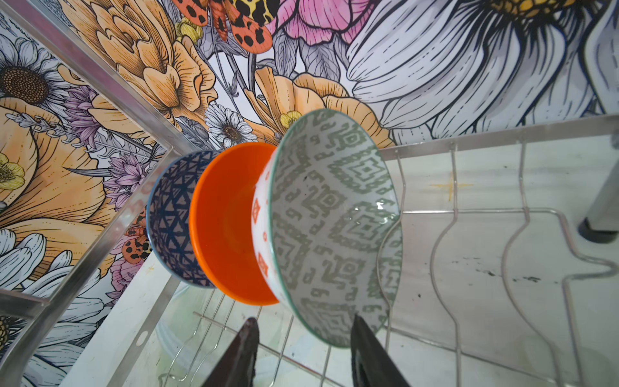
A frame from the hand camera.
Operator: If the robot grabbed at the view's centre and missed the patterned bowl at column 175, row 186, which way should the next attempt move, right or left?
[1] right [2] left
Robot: 2
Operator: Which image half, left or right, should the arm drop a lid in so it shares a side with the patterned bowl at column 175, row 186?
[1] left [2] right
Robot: 1
